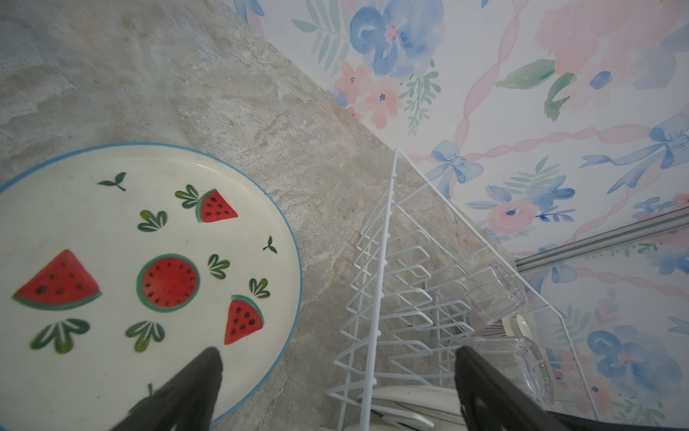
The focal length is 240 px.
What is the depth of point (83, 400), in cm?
13.9
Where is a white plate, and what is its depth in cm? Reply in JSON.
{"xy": [80, 370], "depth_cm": 14.2}
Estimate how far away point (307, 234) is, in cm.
29.8
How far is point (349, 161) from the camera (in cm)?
42.1
